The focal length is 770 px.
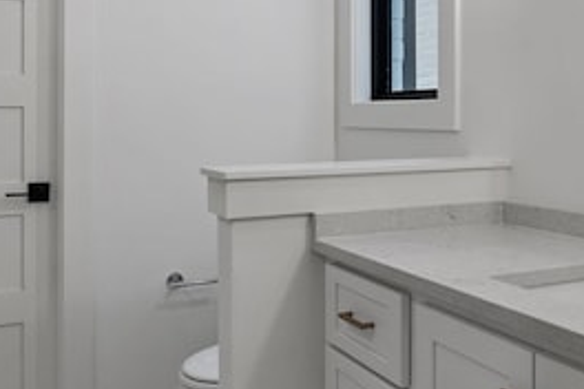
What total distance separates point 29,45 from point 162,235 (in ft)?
2.46

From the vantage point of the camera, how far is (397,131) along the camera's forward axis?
2515 mm

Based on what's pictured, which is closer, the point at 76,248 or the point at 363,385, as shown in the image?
the point at 363,385

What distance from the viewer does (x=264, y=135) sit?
9.13 feet

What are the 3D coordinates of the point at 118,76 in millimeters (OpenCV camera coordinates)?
(-564, -391, 2538)

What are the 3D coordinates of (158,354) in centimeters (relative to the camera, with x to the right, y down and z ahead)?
(-44, 53, 268)

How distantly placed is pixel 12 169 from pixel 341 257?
1340 millimetres

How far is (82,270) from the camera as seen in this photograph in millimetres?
2522

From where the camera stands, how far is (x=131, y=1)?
254 centimetres

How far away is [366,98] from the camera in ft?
9.18

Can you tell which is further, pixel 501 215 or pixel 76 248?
pixel 76 248

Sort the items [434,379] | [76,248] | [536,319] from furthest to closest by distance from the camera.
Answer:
[76,248]
[434,379]
[536,319]

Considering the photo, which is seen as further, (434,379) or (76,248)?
(76,248)

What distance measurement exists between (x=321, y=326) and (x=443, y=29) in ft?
3.15

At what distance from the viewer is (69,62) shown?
2.44 m

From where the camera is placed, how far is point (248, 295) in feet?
5.67

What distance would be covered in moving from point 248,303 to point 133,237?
0.98 m

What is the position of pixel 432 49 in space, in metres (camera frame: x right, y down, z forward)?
(0.47, -0.49, 2.54)

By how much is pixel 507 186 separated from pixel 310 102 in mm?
1045

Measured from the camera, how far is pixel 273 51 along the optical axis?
9.09ft

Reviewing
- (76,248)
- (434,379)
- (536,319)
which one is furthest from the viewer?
(76,248)

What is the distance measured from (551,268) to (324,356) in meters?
0.59

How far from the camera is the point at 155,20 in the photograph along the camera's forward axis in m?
2.58
